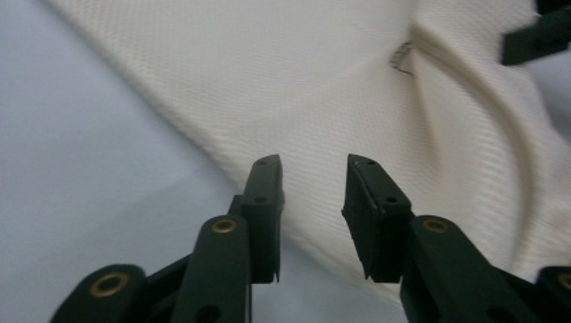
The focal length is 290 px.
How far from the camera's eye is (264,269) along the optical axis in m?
0.074

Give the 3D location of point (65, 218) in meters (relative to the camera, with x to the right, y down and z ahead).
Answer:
(-0.093, 0.024, 0.122)

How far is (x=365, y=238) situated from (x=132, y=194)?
0.109m

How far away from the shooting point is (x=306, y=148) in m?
0.171

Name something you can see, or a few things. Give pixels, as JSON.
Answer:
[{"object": "towel", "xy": [350, 86]}]

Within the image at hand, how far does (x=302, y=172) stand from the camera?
0.162 m

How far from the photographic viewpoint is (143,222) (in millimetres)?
131

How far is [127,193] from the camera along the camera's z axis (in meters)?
0.135

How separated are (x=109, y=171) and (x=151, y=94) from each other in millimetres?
50

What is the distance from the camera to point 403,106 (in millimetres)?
218

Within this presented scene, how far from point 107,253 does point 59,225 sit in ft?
0.076

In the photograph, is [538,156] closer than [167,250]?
No

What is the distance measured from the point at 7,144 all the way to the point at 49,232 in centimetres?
4.8

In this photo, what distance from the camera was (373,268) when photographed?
0.074 m

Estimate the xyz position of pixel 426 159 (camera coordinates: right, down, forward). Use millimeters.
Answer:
(94, -2, 195)

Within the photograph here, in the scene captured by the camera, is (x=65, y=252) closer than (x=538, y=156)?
Yes

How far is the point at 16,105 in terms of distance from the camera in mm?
142

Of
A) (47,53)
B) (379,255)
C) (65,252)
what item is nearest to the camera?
(379,255)
